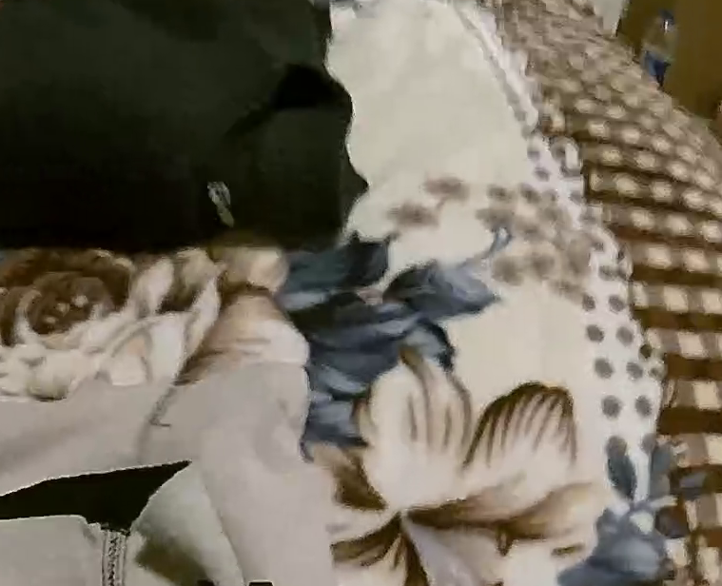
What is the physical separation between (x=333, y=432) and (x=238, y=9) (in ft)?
1.002

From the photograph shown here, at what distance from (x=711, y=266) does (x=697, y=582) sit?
19.9 centimetres

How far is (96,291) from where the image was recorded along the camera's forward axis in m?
0.287

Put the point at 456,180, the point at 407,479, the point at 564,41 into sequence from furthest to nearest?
the point at 564,41 → the point at 456,180 → the point at 407,479

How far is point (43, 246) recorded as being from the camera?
12.07 inches

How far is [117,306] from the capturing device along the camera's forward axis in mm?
283

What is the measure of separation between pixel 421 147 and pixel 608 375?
18.1 centimetres

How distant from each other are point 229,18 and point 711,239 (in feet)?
1.129

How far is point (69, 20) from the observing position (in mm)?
326

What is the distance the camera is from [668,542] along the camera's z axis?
0.229 m

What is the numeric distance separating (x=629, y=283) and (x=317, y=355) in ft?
0.609

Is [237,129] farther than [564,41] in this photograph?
No

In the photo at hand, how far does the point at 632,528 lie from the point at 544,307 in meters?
0.118

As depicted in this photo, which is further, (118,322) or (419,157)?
(419,157)

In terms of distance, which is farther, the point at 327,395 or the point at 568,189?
the point at 568,189

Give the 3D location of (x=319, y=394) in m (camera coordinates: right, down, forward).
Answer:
(-0.018, 0.045, 0.260)

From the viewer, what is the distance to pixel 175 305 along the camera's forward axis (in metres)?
0.285

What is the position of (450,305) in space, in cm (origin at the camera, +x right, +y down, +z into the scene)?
(4.4, 0.5, 29.5)

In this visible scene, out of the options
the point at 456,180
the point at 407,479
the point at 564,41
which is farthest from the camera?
the point at 564,41

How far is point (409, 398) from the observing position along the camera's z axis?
0.861 feet

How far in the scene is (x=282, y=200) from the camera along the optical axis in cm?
28.9

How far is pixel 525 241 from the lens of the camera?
33.1 cm

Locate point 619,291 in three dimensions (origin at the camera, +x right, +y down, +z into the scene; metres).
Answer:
(0.146, -0.008, 0.315)
